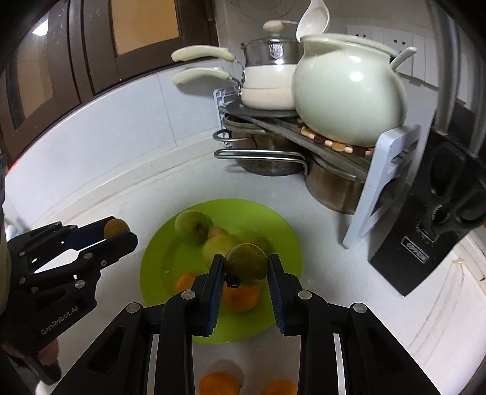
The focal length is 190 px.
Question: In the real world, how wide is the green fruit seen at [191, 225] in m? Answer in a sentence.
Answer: To fit around the green fruit seen at [191, 225], the fingers should spread 0.048 meters.

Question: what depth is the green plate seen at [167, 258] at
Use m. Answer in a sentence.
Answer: The depth of the green plate seen at [167, 258] is 0.248 meters.

